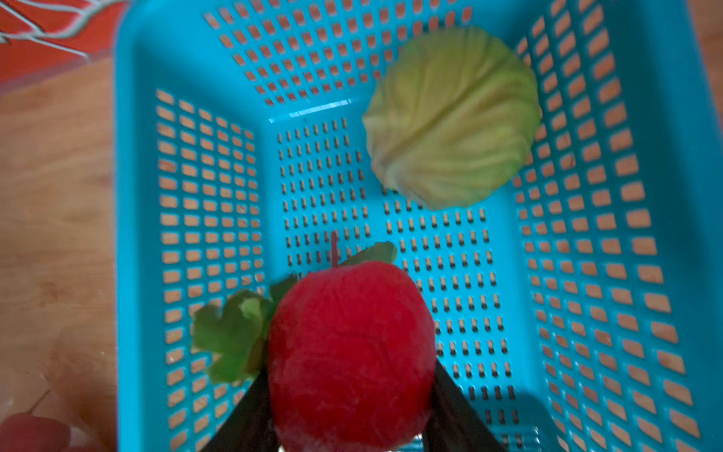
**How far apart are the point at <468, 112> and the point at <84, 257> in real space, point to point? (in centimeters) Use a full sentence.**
The point at <468, 112> and the point at <84, 257> are 39.9 centimeters apart.

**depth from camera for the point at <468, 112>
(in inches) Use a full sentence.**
The point at <468, 112> has a depth from the camera of 5.0 inches.

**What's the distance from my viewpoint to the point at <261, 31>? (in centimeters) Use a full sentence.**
Along the camera's viewing axis, the point at <261, 31> is 16.9 centimeters out.

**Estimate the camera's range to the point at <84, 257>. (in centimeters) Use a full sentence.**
The point at <84, 257> has a depth from the camera of 28.2 centimeters.

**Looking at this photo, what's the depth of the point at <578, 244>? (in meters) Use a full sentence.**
The range from the camera to the point at <578, 244> is 0.136 meters.

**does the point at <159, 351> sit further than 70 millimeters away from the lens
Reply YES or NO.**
YES

